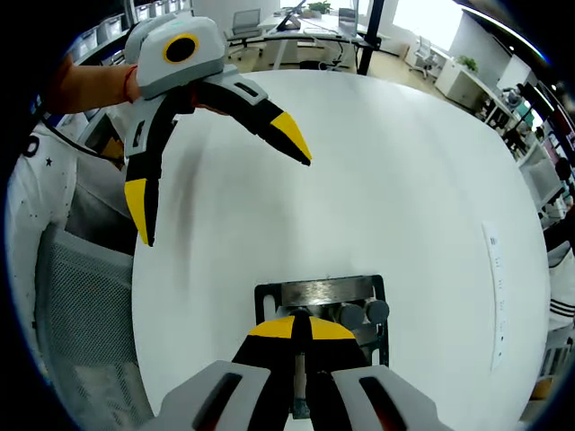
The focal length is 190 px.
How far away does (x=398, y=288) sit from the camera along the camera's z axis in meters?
0.187

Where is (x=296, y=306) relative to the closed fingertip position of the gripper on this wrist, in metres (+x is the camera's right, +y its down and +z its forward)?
(-0.003, 0.003, 0.018)

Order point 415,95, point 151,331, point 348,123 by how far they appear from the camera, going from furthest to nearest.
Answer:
point 415,95
point 348,123
point 151,331

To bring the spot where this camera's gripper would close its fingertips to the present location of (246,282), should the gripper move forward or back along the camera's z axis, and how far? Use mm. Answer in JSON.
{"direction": "forward", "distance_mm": 64}

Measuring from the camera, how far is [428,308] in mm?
177

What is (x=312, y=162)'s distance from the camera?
24.6 cm

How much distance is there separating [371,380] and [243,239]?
0.606ft

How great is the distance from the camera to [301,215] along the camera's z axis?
0.217 meters

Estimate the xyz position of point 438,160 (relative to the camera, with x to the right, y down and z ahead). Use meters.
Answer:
(0.266, -0.123, 0.264)

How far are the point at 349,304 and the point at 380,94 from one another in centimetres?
44.7

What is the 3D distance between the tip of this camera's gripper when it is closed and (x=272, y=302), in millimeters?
64

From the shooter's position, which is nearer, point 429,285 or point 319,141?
point 429,285

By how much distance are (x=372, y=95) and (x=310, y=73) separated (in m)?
0.166

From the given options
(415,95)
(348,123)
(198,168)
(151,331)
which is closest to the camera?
(151,331)

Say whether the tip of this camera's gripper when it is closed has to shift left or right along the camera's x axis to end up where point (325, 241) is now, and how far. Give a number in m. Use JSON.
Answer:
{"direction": "right", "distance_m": 0.029}

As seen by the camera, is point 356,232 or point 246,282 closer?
point 246,282

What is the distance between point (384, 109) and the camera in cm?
30.7

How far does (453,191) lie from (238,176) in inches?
13.63

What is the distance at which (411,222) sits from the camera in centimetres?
21.7

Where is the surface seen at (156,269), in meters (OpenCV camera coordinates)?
(-0.177, 0.055, 0.191)

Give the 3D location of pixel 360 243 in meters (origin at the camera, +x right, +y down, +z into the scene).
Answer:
(0.074, 0.020, 0.206)

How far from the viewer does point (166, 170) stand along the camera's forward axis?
0.248m

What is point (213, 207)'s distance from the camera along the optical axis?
0.221 meters

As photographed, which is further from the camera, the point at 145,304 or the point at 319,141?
the point at 319,141

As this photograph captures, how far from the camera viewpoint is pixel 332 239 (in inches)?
8.17

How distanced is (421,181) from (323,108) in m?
0.212

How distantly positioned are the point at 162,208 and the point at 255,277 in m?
0.171
